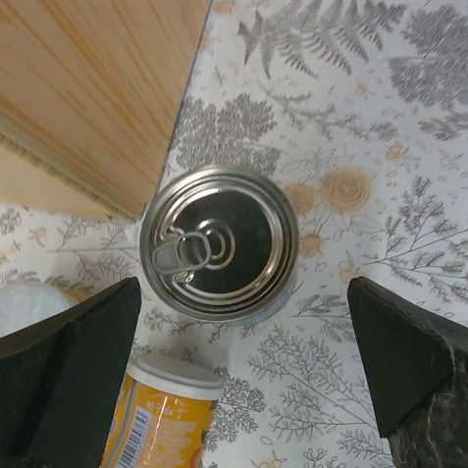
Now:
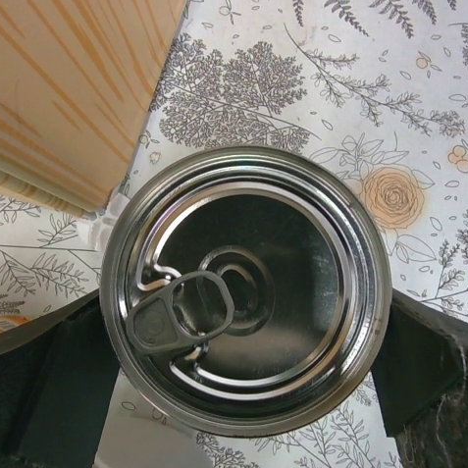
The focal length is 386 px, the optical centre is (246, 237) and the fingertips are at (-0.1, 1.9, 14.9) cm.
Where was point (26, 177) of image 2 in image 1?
[94, 189]
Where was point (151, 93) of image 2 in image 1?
[169, 139]
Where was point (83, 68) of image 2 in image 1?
[122, 127]
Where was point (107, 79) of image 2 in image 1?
[136, 133]
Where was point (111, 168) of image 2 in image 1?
[145, 189]
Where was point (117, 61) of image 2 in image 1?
[142, 121]
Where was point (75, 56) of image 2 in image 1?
[116, 121]
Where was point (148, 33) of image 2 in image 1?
[161, 101]
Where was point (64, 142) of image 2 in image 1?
[113, 171]
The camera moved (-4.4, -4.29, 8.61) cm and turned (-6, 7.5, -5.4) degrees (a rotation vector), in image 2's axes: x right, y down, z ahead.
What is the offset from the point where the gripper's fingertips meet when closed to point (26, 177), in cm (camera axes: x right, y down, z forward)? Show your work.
Same point in image 1: (94, 189)
Lens distortion: small
Corrected for the turn = (94, 189) rotated by (6, -7.5, 5.4) degrees = (36, 125)
Parallax in y = 125 − 177 = -52 px
Pixels from centre = 125 − 237 = -112 px
Depth = (focal length × move down − pixels from centre × move ahead) / parallax = (386 × (-4.29) − (-112) × 8.61) / (-52) = (-1655.94 − (-964.32)) / (-52) = -691.62 / (-52) = 13.3 cm
Right of the camera = (x − centre x) × depth / focal length = (26 − 246) × 13.3 / 386 = -7.6 cm
Down from the camera = (y − centre y) × depth / focal length = (177 − 237) × 13.3 / 386 = -2.1 cm
Offset = (right, down, depth) − fingertips = (-7.6, -2.1, 13.3) − (-0.1, 1.9, 14.9) = (-7.5, -4.0, -1.6) cm
Would closing now pinch that exact spot? no
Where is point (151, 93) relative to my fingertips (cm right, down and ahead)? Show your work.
Same point in image 1: (169, 139)
Lens distortion: small
Corrected for the turn = (169, 139) rotated by (6, -7.5, 5.4) degrees = (123, 80)
Parallax in x = 123 − 151 = -28 px
Pixels from centre = 123 − 246 = -123 px
Depth = (focal length × move right − pixels from centre × move ahead) / parallax = (386 × (-4.4) − (-123) × 8.61) / (-28) = (-1698.4 − (-1059.03)) / (-28) = -639.37 / (-28) = 22.8 cm
Right of the camera = (x − centre x) × depth / focal length = (151 − 246) × 22.8 / 386 = -5.6 cm
Down from the camera = (y − centre y) × depth / focal length = (93 − 237) × 22.8 / 386 = -8.5 cm
Offset = (right, down, depth) − fingertips = (-5.6, -8.5, 22.8) − (-0.1, 1.9, 14.9) = (-5.5, -10.4, 7.9) cm
Would closing now pinch that exact spot? no
